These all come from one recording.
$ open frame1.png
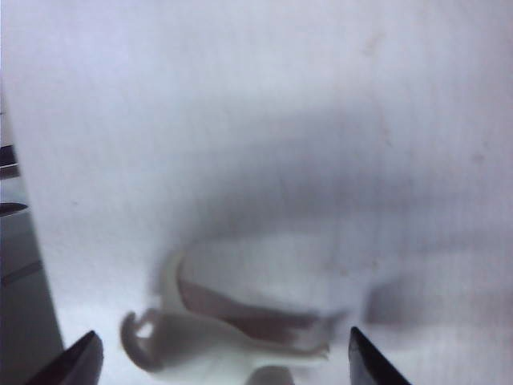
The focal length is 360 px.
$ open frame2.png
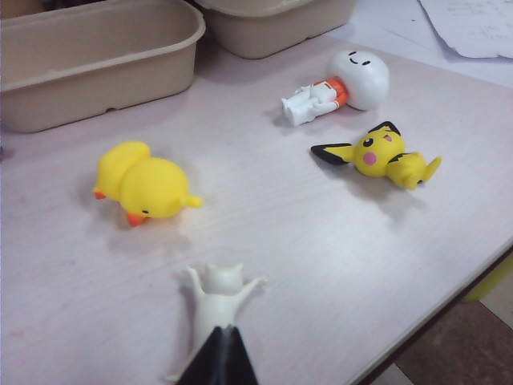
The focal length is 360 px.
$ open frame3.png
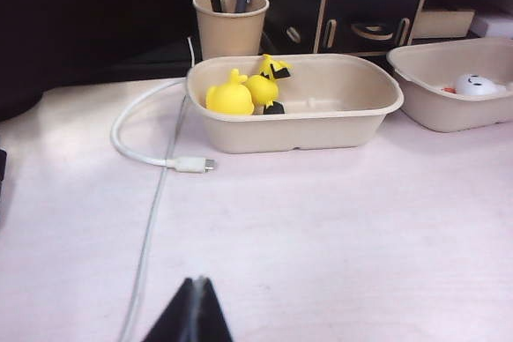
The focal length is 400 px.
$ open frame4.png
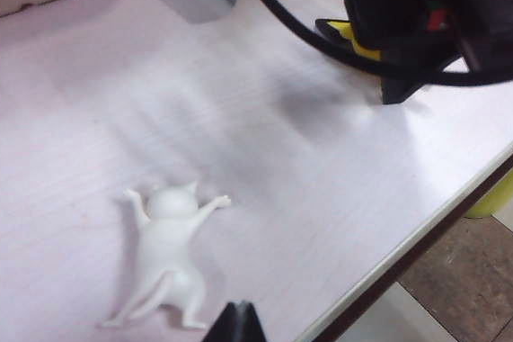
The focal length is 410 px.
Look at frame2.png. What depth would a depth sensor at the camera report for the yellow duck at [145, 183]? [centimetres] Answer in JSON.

{"answer_cm": 19.3}

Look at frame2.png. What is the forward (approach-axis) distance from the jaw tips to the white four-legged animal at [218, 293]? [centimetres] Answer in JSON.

{"answer_cm": 6.2}

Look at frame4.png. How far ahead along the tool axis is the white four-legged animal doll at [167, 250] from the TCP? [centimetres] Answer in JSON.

{"answer_cm": 4.7}

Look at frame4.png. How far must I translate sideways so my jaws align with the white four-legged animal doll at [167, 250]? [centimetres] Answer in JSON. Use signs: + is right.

{"right_cm": -3.2}

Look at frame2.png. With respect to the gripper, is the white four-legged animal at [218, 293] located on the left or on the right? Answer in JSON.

{"answer": "left"}

